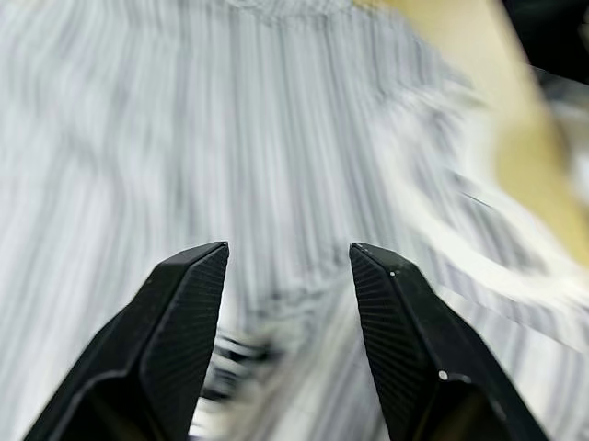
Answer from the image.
How much distance separates the camera from the point at 388,50?
(a) 56.4 cm
(b) 13.2 cm
(c) 27.3 cm
(c)
What depth would a depth sensor at the camera report for the point at 346,16?
(a) 59.7 cm
(b) 28.6 cm
(c) 13.7 cm
(d) 6.6 cm
(b)
Looking at this photo, what's the depth of the point at 356,28?
(a) 123.4 cm
(b) 58.8 cm
(c) 13.3 cm
(d) 28.0 cm
(d)
nearer the camera? the point at 360,260 or the point at 526,327
(a) the point at 526,327
(b) the point at 360,260
(b)
Estimate how far from the lens the point at 443,176 is.
(a) 21.1 cm
(b) 36.4 cm
(a)
camera to the point at 515,246 distance pls
(a) 9.1 cm
(b) 19.0 cm
(c) 39.7 cm
(d) 4.3 cm
(b)
